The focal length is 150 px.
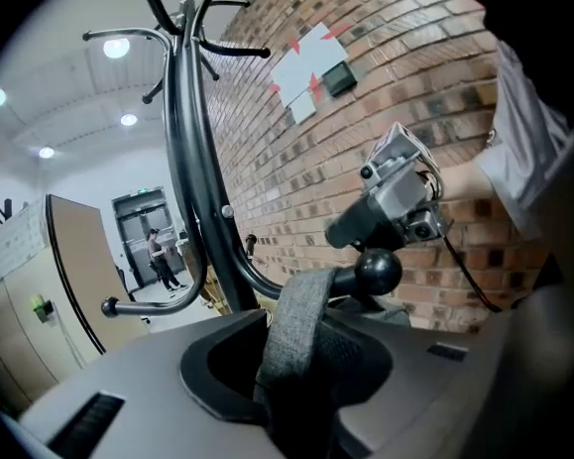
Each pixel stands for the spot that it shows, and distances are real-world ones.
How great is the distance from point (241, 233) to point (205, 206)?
1.030 m

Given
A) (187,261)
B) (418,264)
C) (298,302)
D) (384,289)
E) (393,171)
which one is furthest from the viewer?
(187,261)

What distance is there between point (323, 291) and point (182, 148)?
0.567 ft

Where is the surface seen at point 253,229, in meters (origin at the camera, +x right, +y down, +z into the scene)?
(-0.218, -0.001, 0.952)

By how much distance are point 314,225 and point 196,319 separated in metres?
1.959

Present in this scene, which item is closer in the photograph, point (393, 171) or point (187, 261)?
point (393, 171)

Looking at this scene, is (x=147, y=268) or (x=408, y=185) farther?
(x=147, y=268)

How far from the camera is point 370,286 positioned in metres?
0.065

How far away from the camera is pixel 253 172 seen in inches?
30.15

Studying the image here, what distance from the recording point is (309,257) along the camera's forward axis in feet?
2.106

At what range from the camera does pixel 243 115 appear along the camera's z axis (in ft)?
2.221

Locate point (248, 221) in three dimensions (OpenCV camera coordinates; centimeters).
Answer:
(-25.7, -5.4, 97.3)

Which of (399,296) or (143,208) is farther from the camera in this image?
(143,208)

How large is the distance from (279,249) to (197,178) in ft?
2.295

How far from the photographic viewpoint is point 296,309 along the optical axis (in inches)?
3.25

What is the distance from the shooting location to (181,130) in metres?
0.115

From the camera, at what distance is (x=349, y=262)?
50.3cm

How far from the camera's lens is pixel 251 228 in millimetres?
969

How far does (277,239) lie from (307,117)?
0.567 m

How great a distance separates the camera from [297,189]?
0.581 metres

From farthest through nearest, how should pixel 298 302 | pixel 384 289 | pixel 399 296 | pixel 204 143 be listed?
pixel 399 296 → pixel 204 143 → pixel 298 302 → pixel 384 289

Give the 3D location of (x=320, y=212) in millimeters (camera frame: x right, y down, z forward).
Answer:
(122, -61, 534)

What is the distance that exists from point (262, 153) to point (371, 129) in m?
0.492
